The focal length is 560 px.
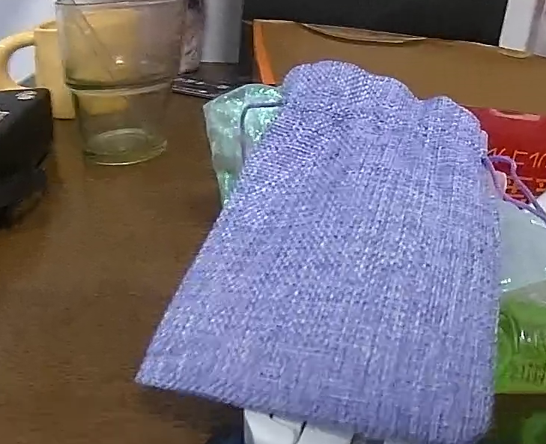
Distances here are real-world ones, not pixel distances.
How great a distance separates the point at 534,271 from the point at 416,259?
43 millimetres

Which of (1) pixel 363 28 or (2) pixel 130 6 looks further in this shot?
(1) pixel 363 28

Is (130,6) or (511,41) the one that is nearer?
(130,6)

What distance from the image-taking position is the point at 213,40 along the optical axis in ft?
1.993

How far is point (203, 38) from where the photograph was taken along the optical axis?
23.66 inches

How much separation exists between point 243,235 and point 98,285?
3.67 inches

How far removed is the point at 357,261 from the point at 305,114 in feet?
0.219

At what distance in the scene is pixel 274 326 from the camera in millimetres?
148

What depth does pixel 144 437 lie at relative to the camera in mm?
167

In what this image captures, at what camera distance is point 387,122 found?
0.641ft

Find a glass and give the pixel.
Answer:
[121, 74]

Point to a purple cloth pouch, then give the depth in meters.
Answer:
(346, 262), 0.158 meters

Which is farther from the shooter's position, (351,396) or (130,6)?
(130,6)

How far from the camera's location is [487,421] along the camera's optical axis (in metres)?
0.120

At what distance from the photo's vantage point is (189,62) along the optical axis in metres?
0.555

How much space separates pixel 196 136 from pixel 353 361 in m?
0.292

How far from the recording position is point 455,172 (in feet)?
0.593

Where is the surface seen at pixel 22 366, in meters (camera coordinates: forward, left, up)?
(0.192, 0.096, -0.050)

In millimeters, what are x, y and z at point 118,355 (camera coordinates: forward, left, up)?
(200, 59, -48)
